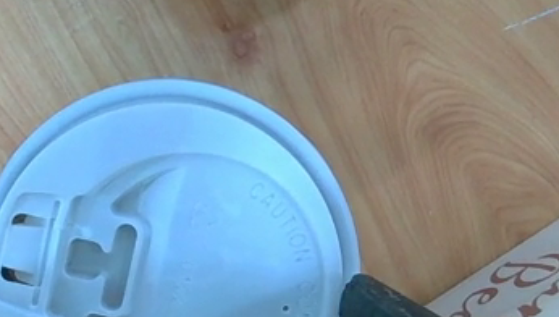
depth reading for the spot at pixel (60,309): 145 mm
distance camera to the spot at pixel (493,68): 265 mm
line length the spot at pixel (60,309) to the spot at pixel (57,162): 32 mm
